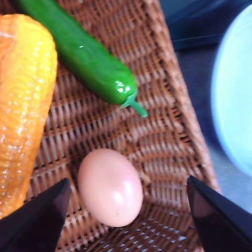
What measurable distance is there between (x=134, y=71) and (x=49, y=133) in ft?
0.28

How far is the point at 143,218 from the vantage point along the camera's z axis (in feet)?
0.70

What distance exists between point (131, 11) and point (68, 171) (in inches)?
5.41

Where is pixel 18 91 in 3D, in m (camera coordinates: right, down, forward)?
(-0.059, -0.019, 0.134)

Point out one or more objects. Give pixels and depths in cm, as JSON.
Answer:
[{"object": "egg", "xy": [110, 186], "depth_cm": 15.7}, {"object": "green pepper", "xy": [91, 55], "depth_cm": 17.8}, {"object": "long orange-yellow corn cob", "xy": [5, 120], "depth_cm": 12.9}]

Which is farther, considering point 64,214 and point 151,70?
point 151,70

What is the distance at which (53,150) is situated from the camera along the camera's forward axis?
0.19 metres

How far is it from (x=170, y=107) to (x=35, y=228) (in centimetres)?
13.4

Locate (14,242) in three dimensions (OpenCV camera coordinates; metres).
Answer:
(-0.034, 0.036, 0.075)

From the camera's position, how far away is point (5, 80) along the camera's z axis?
13.2 centimetres

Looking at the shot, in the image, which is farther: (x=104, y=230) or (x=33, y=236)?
(x=104, y=230)

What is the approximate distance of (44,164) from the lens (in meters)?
0.18

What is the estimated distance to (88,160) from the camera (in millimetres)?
167

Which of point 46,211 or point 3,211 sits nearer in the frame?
point 46,211

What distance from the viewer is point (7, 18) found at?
0.465ft

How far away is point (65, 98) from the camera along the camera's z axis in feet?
0.64

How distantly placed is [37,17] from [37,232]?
143 millimetres

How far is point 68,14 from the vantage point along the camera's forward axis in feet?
0.59
